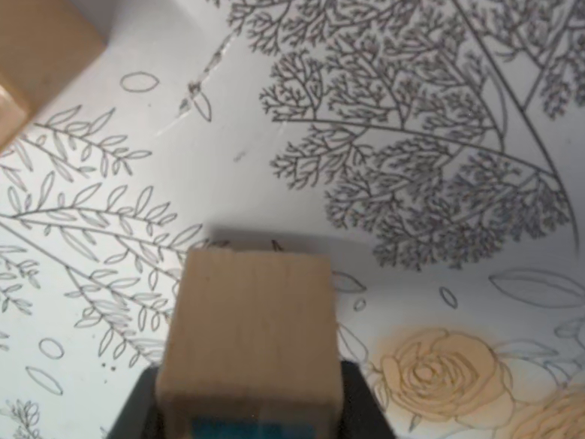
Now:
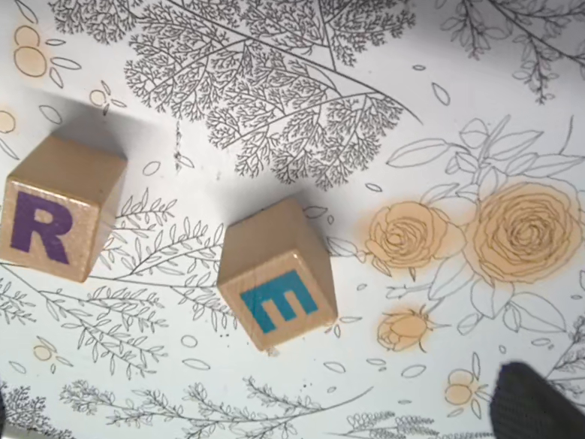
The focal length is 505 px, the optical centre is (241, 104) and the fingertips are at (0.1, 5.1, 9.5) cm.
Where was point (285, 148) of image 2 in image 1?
[368, 176]
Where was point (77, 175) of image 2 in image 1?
[10, 28]
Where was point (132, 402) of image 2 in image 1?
out of view
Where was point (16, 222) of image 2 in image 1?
out of view
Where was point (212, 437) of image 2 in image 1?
out of view
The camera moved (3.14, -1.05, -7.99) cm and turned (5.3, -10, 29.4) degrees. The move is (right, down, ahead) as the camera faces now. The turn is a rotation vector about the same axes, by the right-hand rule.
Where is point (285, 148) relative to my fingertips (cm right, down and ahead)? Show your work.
Match in image 1: (368, 176)
Lens distortion: small
Corrected for the turn = (368, 176) rotated by (-5.3, 10, -29.4) degrees = (499, 128)
Shift in x = 499 − 285 = 214 px
Pixels from centre = 499 − 241 = 258 px
Depth = (focal length × move right − pixels from centre × move ahead) ÷ shift = (505 × 3.14 − 258 × (-7.99)) ÷ 214 = (1585.7 − (-2061.42)) ÷ 214 = 3647.12 ÷ 214 = 17.0 cm
Right of the camera = (x − centre x) × depth ÷ focal length = (285 − 241) × 17.0 ÷ 505 = 1.5 cm
Down from the camera = (y − centre y) × depth ÷ focal length = (148 − 104) × 17.0 ÷ 505 = 1.5 cm
From the fingertips = (right, down, depth) − fingertips = (1.5, 1.5, 17.0) − (0.1, 5.1, 9.5) = (1.4, -3.6, 7.5) cm
Between the fingers? no
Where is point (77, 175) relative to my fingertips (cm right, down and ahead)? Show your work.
Match in image 1: (10, 28)
Lens distortion: small
Corrected for the turn = (10, 28) rotated by (-5.3, 10, -29.4) degrees = (111, 170)
Shift in x = 111 − 77 = 34 px
Pixels from centre = 111 − 241 = -130 px
Depth = (focal length × move right − pixels from centre × move ahead) ÷ shift = (505 × 3.14 − (-130) × (-7.99)) ÷ 34 = (1585.7 − 1038.7) ÷ 34 = 547 ÷ 34 = 16.1 cm
Right of the camera ≈ -5.3 cm
Down from the camera ≈ 2.1 cm
From the fingertips = (right, down, depth) − fingertips = (-5.3, 2.1, 16.1) − (0.1, 5.1, 9.5) = (-5.4, -3.0, 6.6) cm
Between the fingers? no
